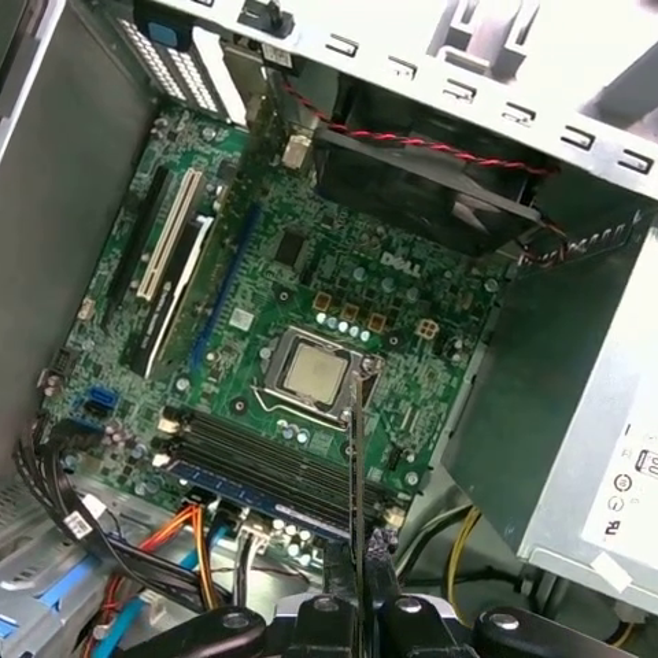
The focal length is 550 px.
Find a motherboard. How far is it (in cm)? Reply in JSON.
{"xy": [243, 294], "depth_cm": 34.5}
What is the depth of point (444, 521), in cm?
33.3
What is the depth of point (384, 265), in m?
0.343
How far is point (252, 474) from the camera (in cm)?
33.8
